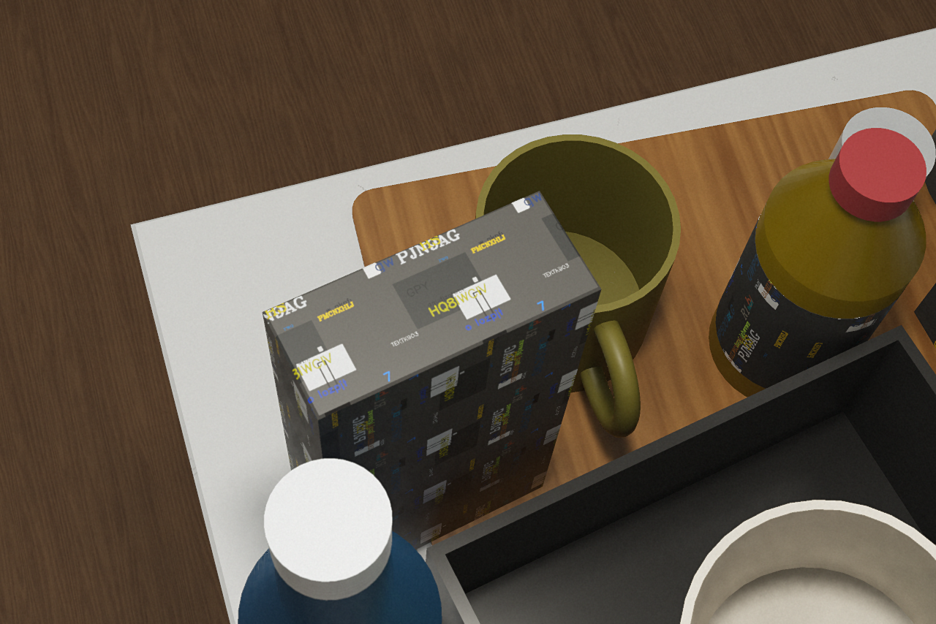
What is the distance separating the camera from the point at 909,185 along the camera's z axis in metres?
0.480

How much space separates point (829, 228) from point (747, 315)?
2.71 inches

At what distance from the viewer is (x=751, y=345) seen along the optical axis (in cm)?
56.8

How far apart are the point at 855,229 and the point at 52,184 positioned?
1237 mm

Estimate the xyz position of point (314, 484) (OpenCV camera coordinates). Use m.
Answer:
(-0.036, 0.041, 0.337)

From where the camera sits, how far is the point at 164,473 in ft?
4.698

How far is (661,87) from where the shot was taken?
167.2 cm

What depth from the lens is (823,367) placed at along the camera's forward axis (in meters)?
0.527

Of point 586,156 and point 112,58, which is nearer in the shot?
point 586,156

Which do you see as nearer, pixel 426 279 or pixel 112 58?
pixel 426 279

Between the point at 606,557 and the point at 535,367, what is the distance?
0.474 ft

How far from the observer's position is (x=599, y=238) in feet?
2.048

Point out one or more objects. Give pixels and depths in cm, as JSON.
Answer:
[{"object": "bottle", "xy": [822, 261], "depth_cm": 50.5}]

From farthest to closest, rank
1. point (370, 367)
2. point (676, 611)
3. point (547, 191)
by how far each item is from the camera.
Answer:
point (547, 191), point (676, 611), point (370, 367)

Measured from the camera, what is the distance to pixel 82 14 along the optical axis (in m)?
1.676

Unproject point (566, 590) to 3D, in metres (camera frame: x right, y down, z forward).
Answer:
(0.039, 0.110, 0.558)

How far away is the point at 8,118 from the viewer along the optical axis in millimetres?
1608

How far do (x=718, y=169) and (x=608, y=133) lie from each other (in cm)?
5.4
